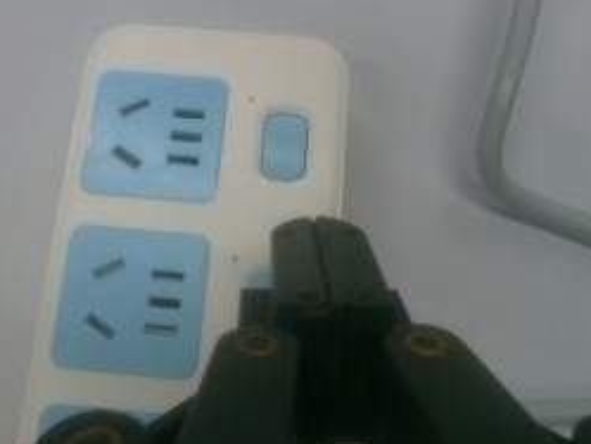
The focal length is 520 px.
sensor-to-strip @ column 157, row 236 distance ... 4.9 inches
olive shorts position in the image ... no olive shorts in view
